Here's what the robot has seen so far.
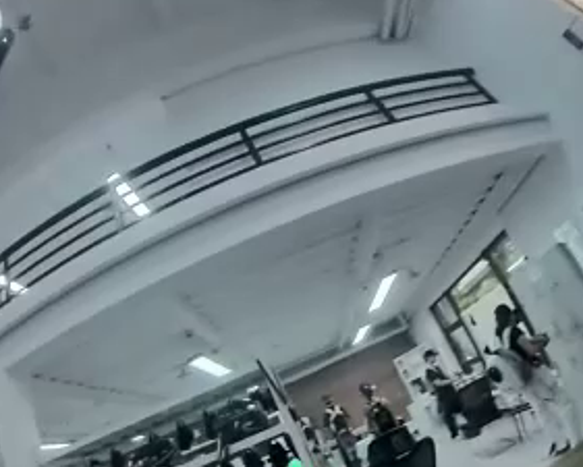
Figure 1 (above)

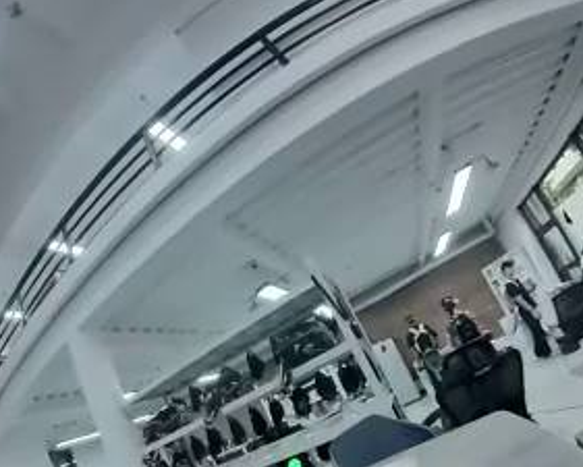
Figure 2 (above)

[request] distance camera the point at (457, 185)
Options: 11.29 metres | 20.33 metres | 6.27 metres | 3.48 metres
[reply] 3.48 metres
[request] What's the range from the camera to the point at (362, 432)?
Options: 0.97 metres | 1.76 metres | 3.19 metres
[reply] 0.97 metres
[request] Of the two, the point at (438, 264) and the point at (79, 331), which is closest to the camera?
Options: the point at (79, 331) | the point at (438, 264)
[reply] the point at (79, 331)
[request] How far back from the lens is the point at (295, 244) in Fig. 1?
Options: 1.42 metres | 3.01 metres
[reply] 3.01 metres
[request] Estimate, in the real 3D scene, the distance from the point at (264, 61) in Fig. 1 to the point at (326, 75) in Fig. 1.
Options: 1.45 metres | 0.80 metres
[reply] 0.80 metres
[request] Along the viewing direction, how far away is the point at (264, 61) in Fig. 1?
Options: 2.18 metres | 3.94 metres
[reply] 3.94 metres
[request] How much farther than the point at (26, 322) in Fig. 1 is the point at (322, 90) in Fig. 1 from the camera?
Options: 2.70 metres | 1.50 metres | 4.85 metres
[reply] 1.50 metres
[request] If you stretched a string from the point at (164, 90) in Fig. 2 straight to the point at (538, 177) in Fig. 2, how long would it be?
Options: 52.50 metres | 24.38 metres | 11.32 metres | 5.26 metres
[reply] 5.26 metres
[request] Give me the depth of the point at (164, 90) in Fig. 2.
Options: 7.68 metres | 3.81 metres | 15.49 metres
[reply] 3.81 metres
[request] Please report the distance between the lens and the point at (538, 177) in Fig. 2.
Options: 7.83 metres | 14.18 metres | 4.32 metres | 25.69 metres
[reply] 4.32 metres
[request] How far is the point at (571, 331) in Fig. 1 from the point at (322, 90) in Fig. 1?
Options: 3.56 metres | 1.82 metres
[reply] 3.56 metres
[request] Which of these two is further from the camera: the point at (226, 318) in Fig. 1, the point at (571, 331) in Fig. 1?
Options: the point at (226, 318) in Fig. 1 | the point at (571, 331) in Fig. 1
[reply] the point at (226, 318) in Fig. 1
